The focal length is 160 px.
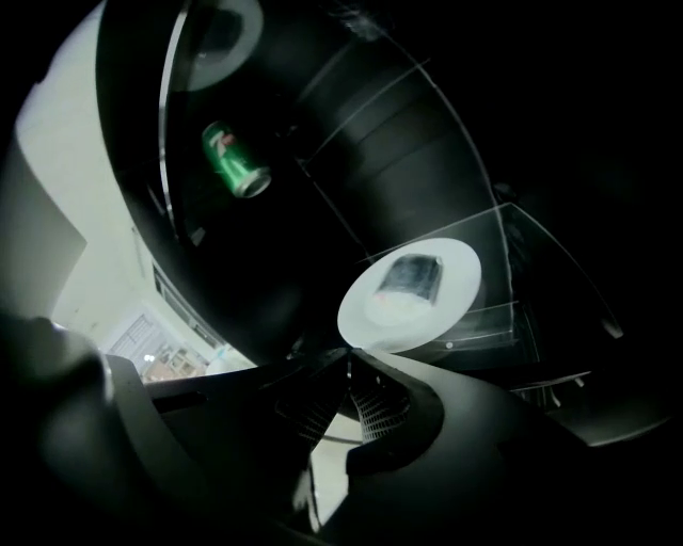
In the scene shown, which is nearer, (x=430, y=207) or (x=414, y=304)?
(x=414, y=304)

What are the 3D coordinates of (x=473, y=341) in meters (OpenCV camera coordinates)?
(0.360, 0.203, 0.372)

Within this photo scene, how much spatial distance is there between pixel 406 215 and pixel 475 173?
13.8cm

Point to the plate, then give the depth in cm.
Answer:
(411, 293), 11.6 cm

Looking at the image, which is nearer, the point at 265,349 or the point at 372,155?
the point at 265,349

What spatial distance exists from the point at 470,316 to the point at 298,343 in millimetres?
388

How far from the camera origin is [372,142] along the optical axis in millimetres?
222

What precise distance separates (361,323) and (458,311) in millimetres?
84

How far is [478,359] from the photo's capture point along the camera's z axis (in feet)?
1.099

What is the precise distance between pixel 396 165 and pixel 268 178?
199 millimetres

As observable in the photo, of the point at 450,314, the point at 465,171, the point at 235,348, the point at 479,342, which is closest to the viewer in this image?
the point at 450,314

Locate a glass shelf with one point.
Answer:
[502,320]

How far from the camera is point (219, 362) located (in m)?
1.326

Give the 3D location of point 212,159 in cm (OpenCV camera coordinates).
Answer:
(-16.8, -14.0, 14.4)

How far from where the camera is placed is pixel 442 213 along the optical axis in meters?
0.250

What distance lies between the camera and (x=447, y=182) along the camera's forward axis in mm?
216

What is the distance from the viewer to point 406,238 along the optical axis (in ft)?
1.017

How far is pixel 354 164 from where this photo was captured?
0.846ft

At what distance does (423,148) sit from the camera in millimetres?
200
